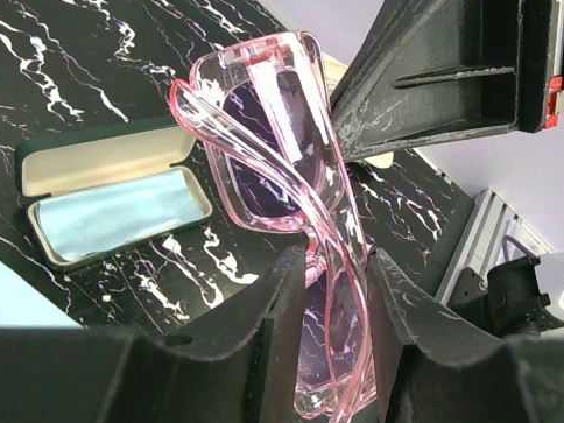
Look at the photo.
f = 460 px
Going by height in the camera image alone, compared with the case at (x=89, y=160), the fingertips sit lower.
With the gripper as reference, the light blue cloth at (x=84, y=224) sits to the left.
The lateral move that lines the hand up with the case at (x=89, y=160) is 22.4 cm left.
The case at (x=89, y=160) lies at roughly 40.3 cm from the camera.
